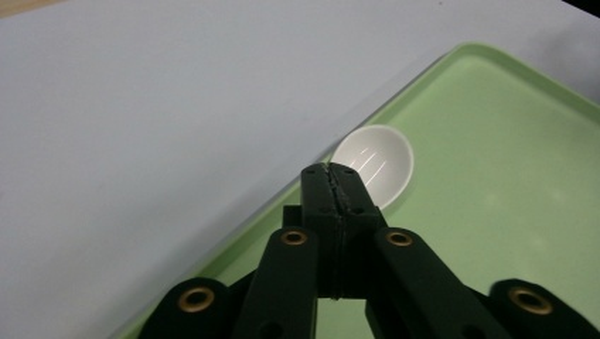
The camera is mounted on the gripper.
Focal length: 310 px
Between the point at [146, 194] and the point at [340, 37], the one that comes first in depth is the point at [146, 194].
Compared with the point at [143, 278], the point at [488, 222] is farther from the lens by 4.0 cm.
The estimated depth of the point at [429, 223] from the camera is 17.9 cm.
The depth of the point at [487, 233] is 18.1 cm.
Judging by eye, the point at [525, 14] is 34.4 cm from the camera.
The actual distance between the point at [487, 233] and the point at [146, 194] is close to 19.7 cm.
